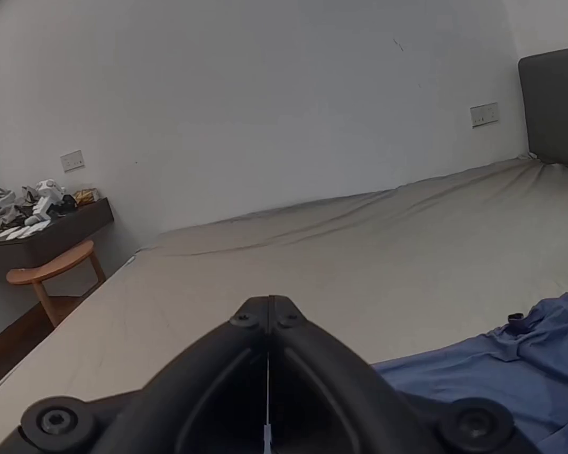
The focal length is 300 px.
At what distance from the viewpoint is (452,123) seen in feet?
4.001

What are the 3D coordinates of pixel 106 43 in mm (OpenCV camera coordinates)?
(-921, -910, 1154)

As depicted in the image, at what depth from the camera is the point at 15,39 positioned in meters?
1.130

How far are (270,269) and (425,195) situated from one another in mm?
713

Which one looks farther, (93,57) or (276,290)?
(93,57)

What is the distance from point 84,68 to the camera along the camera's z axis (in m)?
1.205

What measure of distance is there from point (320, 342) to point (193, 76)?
1.401 m

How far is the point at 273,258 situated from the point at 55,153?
1.458 meters

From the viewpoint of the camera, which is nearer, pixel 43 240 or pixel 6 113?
pixel 43 240

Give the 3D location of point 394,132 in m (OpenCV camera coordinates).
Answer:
(0.507, -0.412, 1.257)

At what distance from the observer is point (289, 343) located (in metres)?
0.087

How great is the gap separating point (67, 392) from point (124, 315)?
0.324 metres

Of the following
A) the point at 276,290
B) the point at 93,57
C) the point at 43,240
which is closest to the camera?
the point at 276,290

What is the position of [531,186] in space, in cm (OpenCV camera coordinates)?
(97.1, -10.3, 91.9)

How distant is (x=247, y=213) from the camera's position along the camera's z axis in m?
1.439

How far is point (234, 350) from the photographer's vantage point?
0.271 feet

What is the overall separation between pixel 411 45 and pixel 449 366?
126.9cm

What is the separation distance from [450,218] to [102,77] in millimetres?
1697

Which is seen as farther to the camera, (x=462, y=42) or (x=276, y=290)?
(x=462, y=42)

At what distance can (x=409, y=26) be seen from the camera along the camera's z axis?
1067 millimetres

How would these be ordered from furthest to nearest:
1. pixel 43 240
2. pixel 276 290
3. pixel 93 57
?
pixel 93 57
pixel 43 240
pixel 276 290

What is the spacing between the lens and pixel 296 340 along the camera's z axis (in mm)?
87

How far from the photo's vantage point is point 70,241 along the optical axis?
1165mm
